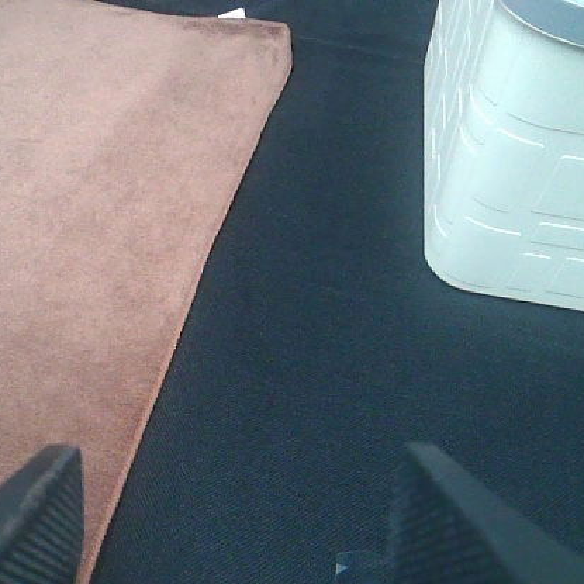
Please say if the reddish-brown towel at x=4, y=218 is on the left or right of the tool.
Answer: left
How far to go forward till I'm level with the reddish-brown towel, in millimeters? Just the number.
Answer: 399
